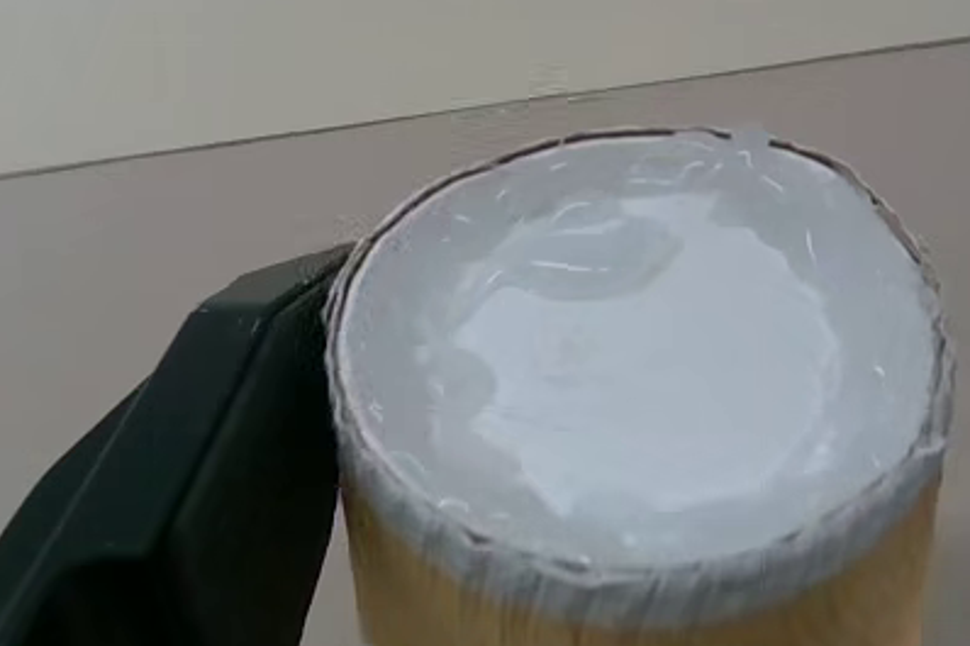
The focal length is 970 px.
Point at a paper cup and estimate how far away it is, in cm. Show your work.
Position in the image: (642, 362)
Edge pixels: (344, 463), (939, 463)
Span in the image = 939 − 344 = 595 px
Physical span ≈ 4.4 cm
Depth = focal length × physical span / span in the image = 970 × 4.4 / 595 = 7.2 cm
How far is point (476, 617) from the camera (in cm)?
6.6
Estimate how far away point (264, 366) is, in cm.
7.3
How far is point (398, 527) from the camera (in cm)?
6.8
